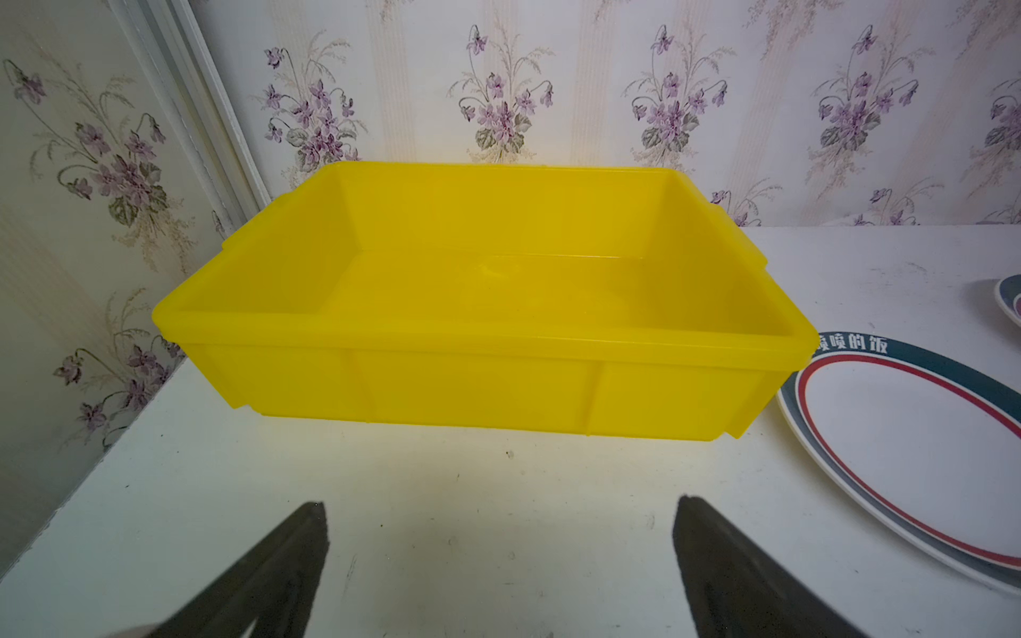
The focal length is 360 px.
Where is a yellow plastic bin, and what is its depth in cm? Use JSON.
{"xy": [519, 297], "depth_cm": 35.5}
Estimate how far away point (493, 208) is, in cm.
37.9
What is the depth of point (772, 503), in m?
0.217
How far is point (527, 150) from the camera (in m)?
0.461
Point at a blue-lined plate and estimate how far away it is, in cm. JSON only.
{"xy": [905, 424], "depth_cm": 25.1}
